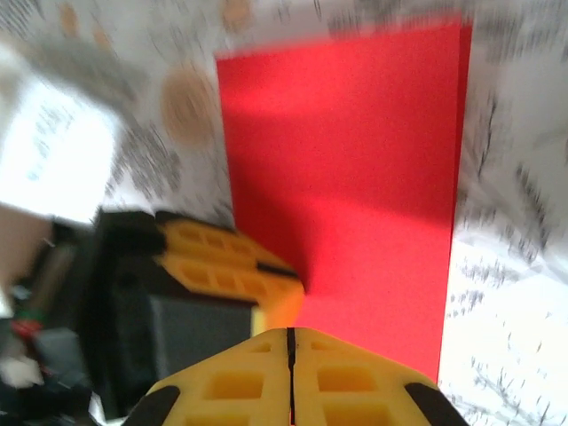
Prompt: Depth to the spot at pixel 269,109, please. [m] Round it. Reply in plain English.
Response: Along the camera's viewing axis, the spot at pixel 269,109 is 0.14 m out.

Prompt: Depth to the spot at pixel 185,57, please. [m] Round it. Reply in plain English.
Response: Along the camera's viewing axis, the spot at pixel 185,57 is 0.17 m out.

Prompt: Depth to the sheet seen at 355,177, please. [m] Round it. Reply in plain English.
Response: Along the camera's viewing axis, the sheet seen at 355,177 is 0.13 m out.

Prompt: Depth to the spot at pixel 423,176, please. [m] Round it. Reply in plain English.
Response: Along the camera's viewing axis, the spot at pixel 423,176 is 0.12 m out.

